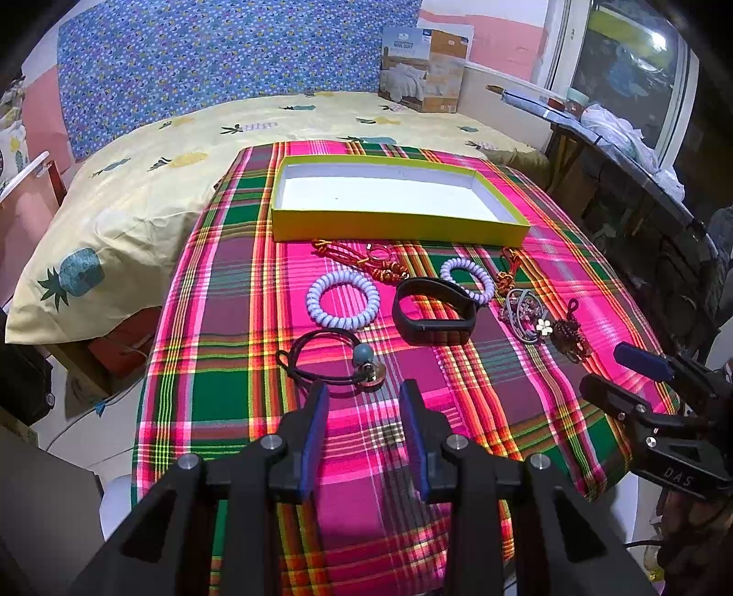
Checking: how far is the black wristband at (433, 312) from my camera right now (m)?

I'd say 0.217 m.

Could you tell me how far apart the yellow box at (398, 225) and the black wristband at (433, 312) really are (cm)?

About 9.1 cm.

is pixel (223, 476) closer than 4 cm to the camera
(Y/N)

N

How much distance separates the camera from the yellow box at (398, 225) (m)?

About 0.251 m.

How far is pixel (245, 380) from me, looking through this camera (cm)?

Looks like 16.1 cm.

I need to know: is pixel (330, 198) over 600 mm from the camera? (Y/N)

N

